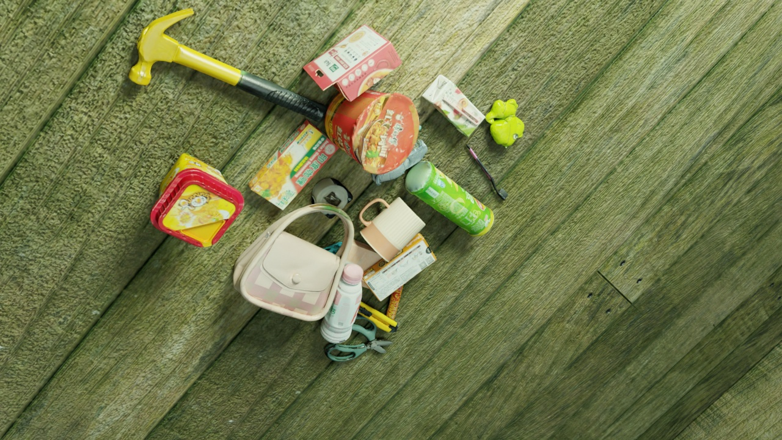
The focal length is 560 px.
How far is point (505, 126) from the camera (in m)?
1.105
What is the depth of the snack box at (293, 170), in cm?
99.0
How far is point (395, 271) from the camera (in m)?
1.165
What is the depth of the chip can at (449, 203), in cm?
114.1
